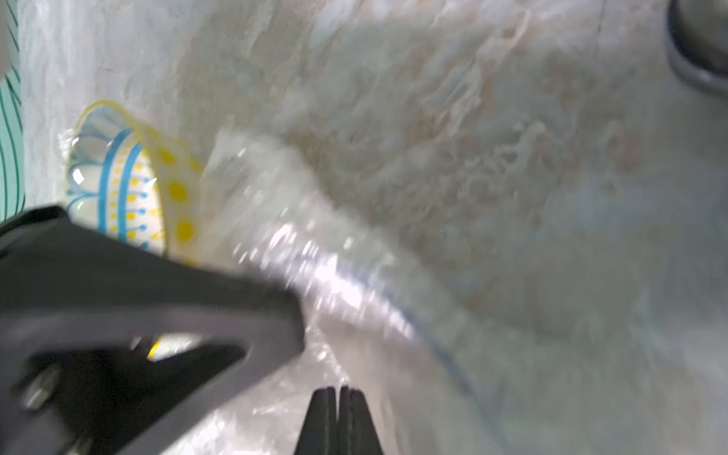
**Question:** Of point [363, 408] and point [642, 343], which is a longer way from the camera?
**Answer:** point [642, 343]

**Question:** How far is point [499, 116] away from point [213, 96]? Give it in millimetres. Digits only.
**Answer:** 160

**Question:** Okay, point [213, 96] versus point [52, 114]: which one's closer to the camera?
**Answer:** point [213, 96]

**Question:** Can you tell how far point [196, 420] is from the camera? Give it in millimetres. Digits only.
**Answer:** 102

